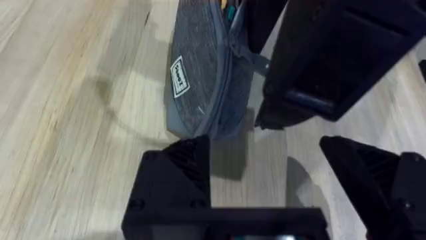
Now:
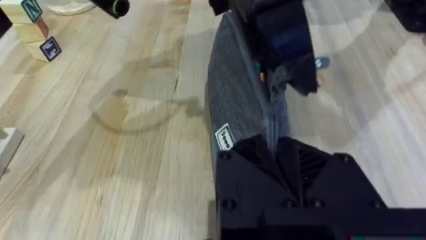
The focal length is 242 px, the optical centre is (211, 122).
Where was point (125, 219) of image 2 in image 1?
[82, 146]
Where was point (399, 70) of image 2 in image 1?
hidden
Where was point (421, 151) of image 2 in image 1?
[371, 112]
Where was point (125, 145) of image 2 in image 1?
[85, 73]
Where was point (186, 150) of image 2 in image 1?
[153, 86]
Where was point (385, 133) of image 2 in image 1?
hidden
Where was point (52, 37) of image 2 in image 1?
out of view
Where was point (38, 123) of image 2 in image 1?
out of view
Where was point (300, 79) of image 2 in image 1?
moved
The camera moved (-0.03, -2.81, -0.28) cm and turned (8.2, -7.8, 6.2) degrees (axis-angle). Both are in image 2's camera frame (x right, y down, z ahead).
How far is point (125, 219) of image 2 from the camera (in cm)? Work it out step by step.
In image 1: (82, 146)
Lens distortion: small
Corrected for the turn = (82, 146) rotated by (-8.2, 7.8, -6.2) degrees = (124, 191)
Parallax in y = 191 - 219 = -28 px
Pixels from centre = 191 - 122 = 69 px
Depth = (focal length * move down - pixels from centre * move ahead) / parallax = (242 * (-2.81) - 69 * (-0.28)) / (-28) = (-680.02 - (-19.32)) / (-28) = -660.7 / (-28) = 23.6 cm
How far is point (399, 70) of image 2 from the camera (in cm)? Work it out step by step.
In image 1: hidden, so can't triangulate
Depth: about 35.9 cm
